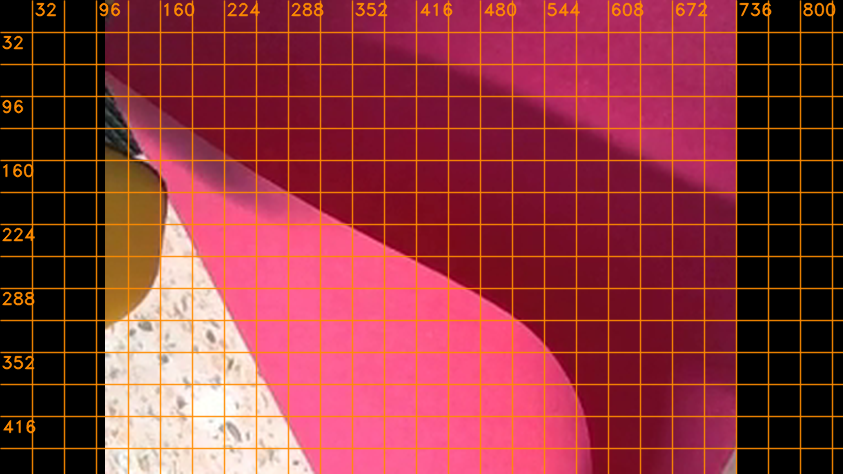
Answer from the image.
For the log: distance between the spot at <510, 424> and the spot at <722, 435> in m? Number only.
0.031

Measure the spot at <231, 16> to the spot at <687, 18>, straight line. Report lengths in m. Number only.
0.067

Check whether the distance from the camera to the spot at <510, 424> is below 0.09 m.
Nope

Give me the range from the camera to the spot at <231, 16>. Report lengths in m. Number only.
0.132

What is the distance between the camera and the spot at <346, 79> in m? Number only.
0.127

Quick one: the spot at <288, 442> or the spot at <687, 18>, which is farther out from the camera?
spot at <288, 442>

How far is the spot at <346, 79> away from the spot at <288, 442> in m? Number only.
0.079

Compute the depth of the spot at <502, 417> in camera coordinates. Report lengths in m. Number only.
0.129

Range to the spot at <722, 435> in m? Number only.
0.112

